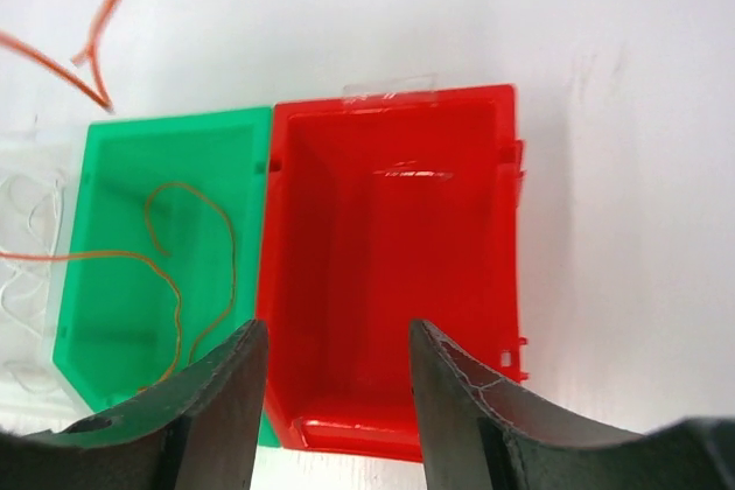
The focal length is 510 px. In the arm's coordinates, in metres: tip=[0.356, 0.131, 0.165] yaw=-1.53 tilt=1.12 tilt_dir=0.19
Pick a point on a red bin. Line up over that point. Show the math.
Red bin: pixel (391, 97)
Spot straight below the gripper: (417, 353)
Error right in the picture ≈ 0.004 m
Error up in the picture ≈ 0.119 m
Picture right, in the arm's axes = (cos(yaw), sin(yaw)) = (cos(-1.53), sin(-1.53)) = (0.041, -0.999)
Picture up, in the arm's axes = (-sin(yaw), cos(yaw)) = (0.999, 0.041)
Move = error right × picture right + error up × picture up = 0.004 × (0.041, -0.999) + 0.119 × (0.999, 0.041) = (0.119, 0.001) m
New position = tip + move = (0.356, 0.131) + (0.119, 0.001) = (0.475, 0.132) m
Distance to move = √(0.119² + 0.001²) = 0.119 m
Lined up before the move (within 0.02 m)? 0.119 ≥ 0.02, so no
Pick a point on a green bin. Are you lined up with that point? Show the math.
Green bin: pixel (177, 124)
Spot straight below the gripper: (417, 353)
Error right in the picture ≈ -0.116 m
Error up in the picture ≈ 0.124 m
Picture right, in the arm's axes = (cos(yaw), sin(yaw)) = (cos(-1.53), sin(-1.53)) = (0.041, -0.999)
Picture up, in the arm's axes = (-sin(yaw), cos(yaw)) = (0.999, 0.041)
Move = error right × picture right + error up × picture up = -0.116 × (0.041, -0.999) + 0.124 × (0.999, 0.041) = (0.119, 0.121) m
New position = tip + move = (0.356, 0.131) + (0.119, 0.121) = (0.475, 0.252) m
Distance to move = √(0.119² + 0.121²) = 0.170 m
Lined up (within 0.02 m)? 0.170 ≥ 0.02, so no
